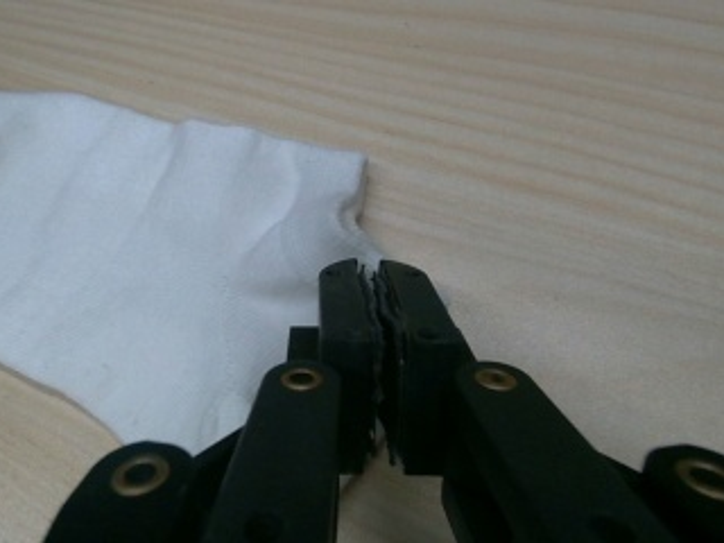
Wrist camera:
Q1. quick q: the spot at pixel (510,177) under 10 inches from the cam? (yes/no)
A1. yes

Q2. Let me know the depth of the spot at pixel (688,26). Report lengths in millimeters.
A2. Maybe 153 millimeters.

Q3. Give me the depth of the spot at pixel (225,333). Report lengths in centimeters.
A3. Depth: 9.5 centimeters.

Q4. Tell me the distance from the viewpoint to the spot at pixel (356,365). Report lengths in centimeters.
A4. 7.6 centimeters from the camera.

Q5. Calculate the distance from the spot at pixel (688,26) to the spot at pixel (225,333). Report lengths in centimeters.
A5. About 16.2 centimeters, straight-line.

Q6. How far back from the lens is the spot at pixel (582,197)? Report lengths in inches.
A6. Roughly 5.1 inches.

